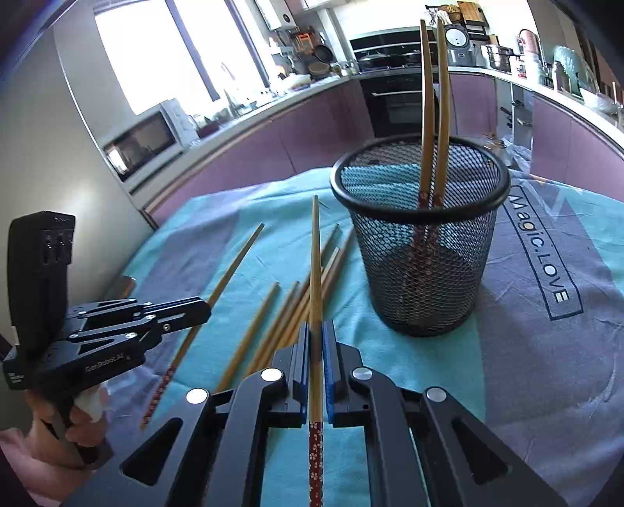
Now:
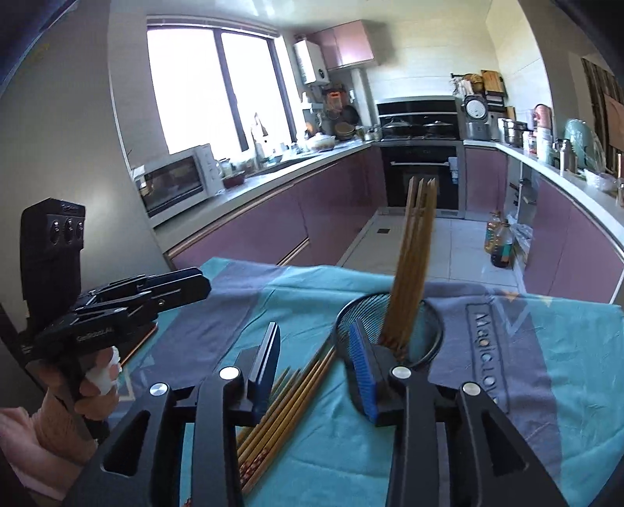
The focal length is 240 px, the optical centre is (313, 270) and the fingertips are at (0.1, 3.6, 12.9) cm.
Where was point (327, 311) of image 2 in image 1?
[324, 210]
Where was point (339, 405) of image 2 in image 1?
[360, 323]
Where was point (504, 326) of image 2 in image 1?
[544, 209]
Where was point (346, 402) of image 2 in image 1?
[370, 319]
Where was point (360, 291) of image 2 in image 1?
[362, 185]
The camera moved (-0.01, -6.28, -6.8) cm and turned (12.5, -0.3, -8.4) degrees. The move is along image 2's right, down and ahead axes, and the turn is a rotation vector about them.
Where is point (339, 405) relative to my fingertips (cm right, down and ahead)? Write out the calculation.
Same point in image 1: (360, 323)
Lens distortion: too large to triangulate
Depth ≈ 21.2 cm
Right of the camera ≈ 2.5 cm
Down from the camera ≈ 13.5 cm
Offset = (right, down, depth) - fingertips = (2.5, 13.5, 21.2) - (0.1, 3.6, 12.9) = (2.4, 9.9, 8.3) cm
If I closed now, would that point be between the fingertips? no
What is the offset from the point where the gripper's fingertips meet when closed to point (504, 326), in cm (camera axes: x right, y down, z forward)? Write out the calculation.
Same point in image 1: (544, 209)
Lens distortion: too large to triangulate
Depth ≈ 22.6 cm
Right of the camera ≈ 24.1 cm
Down from the camera ≈ 7.1 cm
Offset = (right, down, depth) - fingertips = (24.1, 7.1, 22.6) - (0.1, 3.6, 12.9) = (24.0, 3.5, 9.7) cm
If I closed now, would that point be between the fingertips? no
